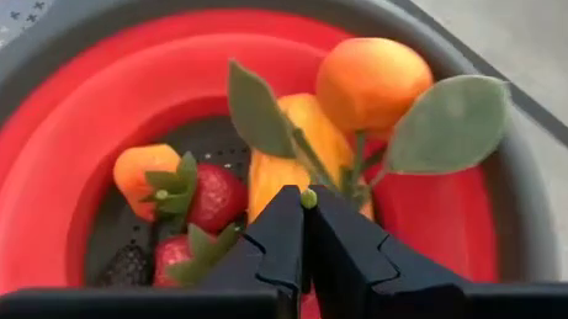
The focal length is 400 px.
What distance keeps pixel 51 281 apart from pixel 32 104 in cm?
6.8

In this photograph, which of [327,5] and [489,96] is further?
[327,5]

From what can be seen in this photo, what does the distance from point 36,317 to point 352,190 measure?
12.1 cm

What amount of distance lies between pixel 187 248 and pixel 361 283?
0.111 metres

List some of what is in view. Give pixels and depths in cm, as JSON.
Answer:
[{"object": "thin green stem", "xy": [311, 196], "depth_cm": 9.6}]

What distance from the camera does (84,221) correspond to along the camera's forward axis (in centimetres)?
17.5

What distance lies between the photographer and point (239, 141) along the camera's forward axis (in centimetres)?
20.4

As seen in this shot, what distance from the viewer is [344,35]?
17.4 cm

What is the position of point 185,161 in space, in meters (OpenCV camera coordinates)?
(-0.040, 0.001, 0.164)

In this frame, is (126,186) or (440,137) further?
(126,186)

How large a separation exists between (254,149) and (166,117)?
0.200ft

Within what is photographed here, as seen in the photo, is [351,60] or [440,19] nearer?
[351,60]

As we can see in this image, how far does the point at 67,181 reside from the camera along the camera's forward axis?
166mm

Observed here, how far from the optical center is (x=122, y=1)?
157mm

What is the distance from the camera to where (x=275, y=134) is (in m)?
0.146

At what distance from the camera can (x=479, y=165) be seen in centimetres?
14.2

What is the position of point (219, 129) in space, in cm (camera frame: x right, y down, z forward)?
(-3.3, -1.5, 20.4)

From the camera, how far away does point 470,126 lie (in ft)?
0.443
